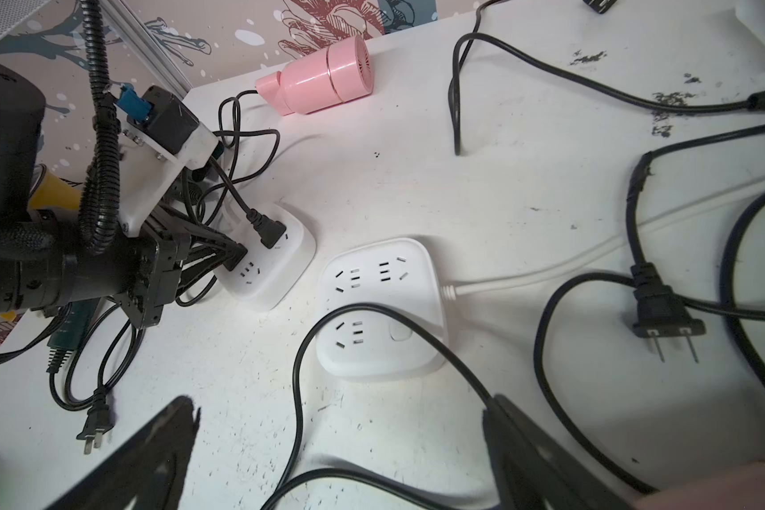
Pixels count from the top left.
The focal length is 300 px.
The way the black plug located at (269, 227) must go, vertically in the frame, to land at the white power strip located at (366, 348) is down.
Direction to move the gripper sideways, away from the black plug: right.
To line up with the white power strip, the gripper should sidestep right.
